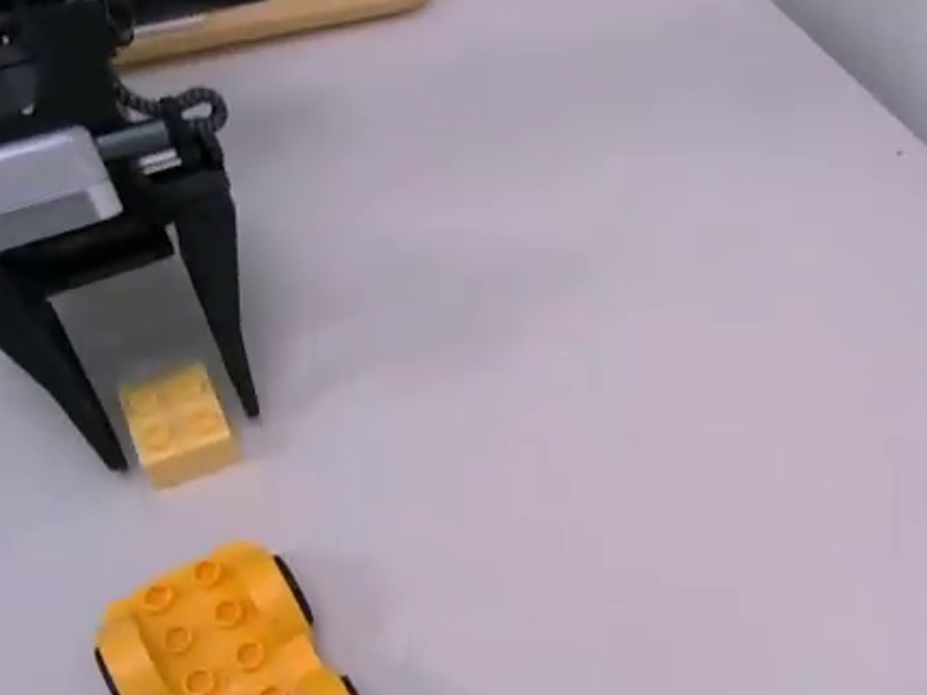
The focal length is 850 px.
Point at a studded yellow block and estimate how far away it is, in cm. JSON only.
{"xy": [180, 428], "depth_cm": 30.1}
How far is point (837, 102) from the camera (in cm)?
48.9
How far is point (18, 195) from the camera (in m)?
0.22
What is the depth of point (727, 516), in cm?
33.2
